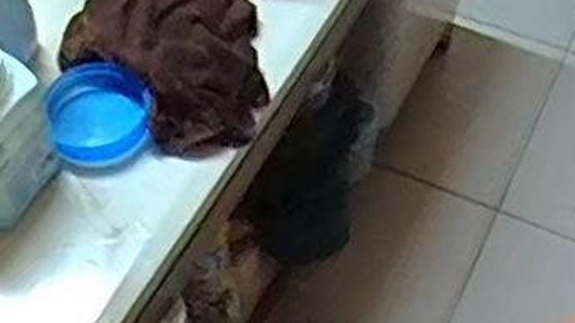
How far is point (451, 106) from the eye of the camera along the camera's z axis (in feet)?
4.28

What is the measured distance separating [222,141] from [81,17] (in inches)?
6.23

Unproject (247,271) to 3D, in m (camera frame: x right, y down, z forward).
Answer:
(-0.039, 0.108, 0.935)

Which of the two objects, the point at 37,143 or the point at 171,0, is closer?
the point at 37,143

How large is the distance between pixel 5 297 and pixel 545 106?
0.89 metres

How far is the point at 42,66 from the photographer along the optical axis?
735 mm

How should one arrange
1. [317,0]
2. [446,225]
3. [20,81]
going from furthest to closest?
[446,225] > [317,0] > [20,81]

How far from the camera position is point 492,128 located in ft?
4.27

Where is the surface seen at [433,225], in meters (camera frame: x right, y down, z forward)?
(0.179, 0.078, 1.182)

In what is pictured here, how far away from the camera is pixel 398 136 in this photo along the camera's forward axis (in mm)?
1254

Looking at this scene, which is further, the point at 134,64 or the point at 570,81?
the point at 570,81

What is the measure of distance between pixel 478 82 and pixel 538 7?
418mm

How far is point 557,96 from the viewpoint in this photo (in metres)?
1.31

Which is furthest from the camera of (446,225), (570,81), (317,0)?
(570,81)

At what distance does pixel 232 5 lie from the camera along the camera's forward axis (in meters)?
0.74

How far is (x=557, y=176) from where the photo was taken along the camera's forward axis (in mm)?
1294

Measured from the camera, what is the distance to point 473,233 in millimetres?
1175

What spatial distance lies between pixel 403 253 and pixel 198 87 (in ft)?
1.84

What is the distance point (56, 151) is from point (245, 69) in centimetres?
14.6

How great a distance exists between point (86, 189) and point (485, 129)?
75.3 centimetres

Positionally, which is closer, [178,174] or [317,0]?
[178,174]

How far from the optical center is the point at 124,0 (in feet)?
2.36

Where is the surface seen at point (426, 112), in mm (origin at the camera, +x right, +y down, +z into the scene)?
(187, -65, 1286)
